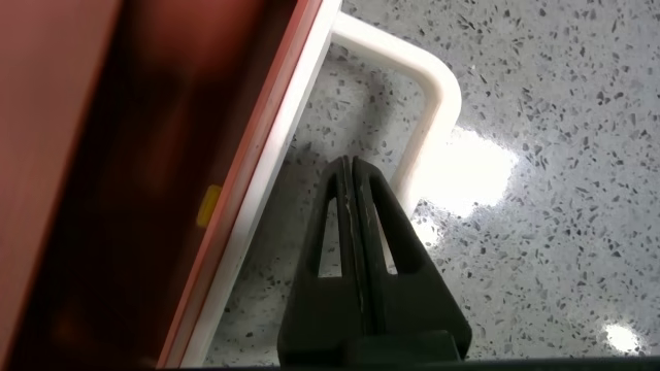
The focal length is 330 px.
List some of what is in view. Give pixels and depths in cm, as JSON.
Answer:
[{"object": "handle", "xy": [433, 103], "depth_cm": 7.7}]

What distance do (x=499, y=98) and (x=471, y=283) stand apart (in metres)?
0.089

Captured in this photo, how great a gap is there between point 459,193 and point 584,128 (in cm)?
6.4

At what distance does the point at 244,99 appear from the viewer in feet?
0.330

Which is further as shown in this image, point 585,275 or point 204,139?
point 585,275

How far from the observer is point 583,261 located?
162 mm

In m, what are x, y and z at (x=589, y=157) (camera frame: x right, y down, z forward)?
(0.125, -0.013, 0.155)

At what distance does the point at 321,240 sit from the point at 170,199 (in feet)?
0.201

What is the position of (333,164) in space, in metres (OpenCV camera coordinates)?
(0.003, -0.005, 0.087)

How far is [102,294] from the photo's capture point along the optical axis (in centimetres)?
11.0

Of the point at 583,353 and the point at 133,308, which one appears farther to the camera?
the point at 583,353

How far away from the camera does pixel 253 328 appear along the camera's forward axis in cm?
16.4

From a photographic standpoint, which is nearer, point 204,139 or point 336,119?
point 204,139

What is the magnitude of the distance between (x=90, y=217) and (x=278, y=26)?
0.273 ft

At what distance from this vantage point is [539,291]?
0.164m

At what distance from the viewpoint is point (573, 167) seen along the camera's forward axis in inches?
6.10

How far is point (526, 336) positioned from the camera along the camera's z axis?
0.550 ft

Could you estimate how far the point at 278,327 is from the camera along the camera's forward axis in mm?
164
